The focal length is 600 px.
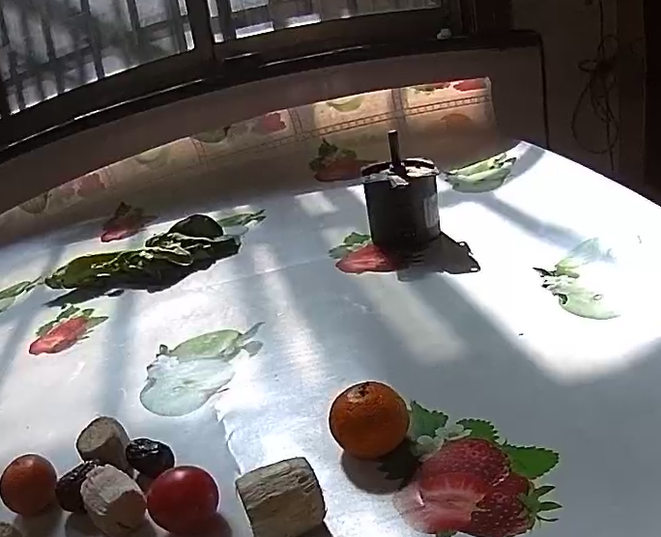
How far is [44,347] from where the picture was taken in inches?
17.04

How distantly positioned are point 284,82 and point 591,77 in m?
0.720

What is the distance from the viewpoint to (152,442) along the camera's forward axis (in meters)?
0.266

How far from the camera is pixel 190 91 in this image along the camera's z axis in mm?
1260

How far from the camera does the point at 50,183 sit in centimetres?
127.2

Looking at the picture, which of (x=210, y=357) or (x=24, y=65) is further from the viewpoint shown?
(x=24, y=65)

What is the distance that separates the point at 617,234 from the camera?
0.366 metres

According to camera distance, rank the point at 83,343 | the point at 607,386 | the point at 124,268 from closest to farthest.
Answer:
the point at 607,386 → the point at 83,343 → the point at 124,268

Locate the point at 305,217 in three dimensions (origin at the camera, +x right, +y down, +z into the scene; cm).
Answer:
(-2.4, -4.9, 56.2)

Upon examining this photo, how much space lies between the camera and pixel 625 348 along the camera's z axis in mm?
284

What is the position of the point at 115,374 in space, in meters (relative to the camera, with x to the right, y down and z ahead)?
(-0.140, 0.062, 0.364)

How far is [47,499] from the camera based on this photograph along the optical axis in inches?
10.06

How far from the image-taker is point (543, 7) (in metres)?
1.255

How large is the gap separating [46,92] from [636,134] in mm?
1462

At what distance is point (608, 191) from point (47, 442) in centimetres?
41.1

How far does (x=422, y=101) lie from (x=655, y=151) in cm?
88.3

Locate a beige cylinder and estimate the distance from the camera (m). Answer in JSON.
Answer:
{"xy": [281, 502], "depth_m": 0.201}
